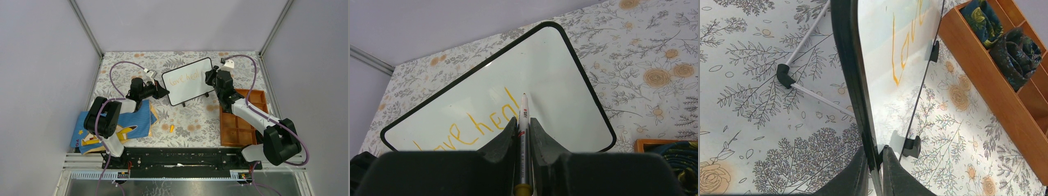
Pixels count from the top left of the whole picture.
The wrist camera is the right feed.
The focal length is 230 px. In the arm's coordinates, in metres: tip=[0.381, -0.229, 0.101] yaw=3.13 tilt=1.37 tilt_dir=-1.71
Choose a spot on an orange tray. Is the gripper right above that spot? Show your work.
Orange tray: pixel (996, 97)
Going straight down, the gripper lands at: (828, 179)
Error right in the picture ≈ 0.269 m
Error up in the picture ≈ 0.161 m
Picture right, in the arm's axes = (cos(yaw), sin(yaw)) = (cos(3.13), sin(3.13)) = (-1.000, 0.012)
Picture up, in the arm's axes = (-sin(yaw), cos(yaw)) = (-0.012, -1.000)
Move = error right × picture right + error up × picture up = 0.269 × (-1.000, 0.012) + 0.161 × (-0.012, -1.000) = (-0.271, -0.158) m
Goal = tip + move = (0.381, -0.229) + (-0.271, -0.158) = (0.110, -0.387) m
Length of the move = √((-0.271)² + (-0.158)²) = 0.314 m
Lined up (within 0.02 m)? 0.314 ≥ 0.02, so no
